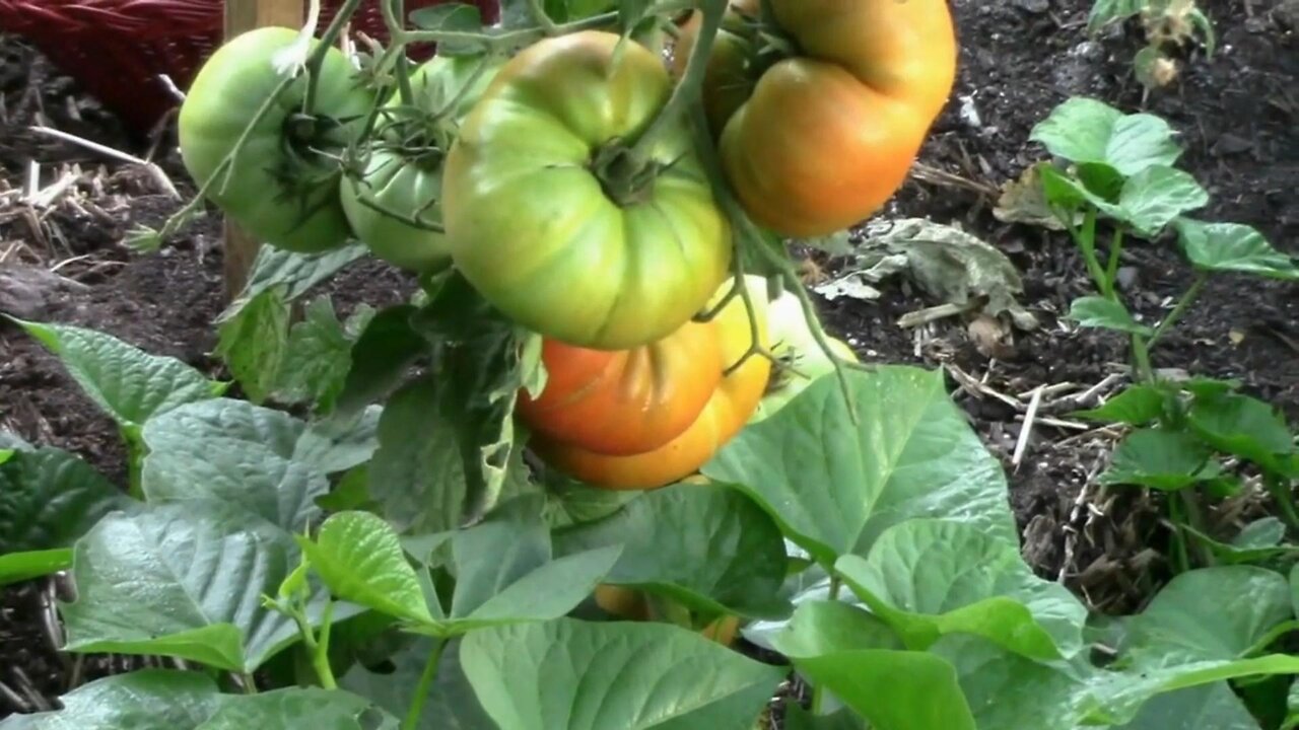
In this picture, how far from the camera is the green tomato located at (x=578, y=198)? About 53.0 centimeters.
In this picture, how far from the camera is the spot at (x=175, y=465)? About 70.8 centimeters.
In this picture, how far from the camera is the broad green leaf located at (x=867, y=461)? About 71.6 centimeters.
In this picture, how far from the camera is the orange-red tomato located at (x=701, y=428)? About 65.9 centimeters.
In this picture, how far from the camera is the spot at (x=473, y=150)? About 53.2 centimeters.
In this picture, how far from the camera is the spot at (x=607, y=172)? About 54.2 centimeters.
